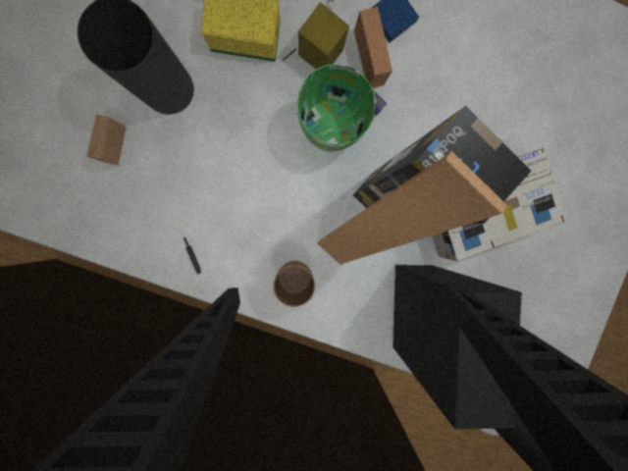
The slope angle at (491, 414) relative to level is 0 deg.
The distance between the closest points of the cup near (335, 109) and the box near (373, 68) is 3cm.
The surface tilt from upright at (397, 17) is 90 deg.
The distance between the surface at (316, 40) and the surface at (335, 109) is 8cm.
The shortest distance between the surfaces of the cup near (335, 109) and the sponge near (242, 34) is 7cm.
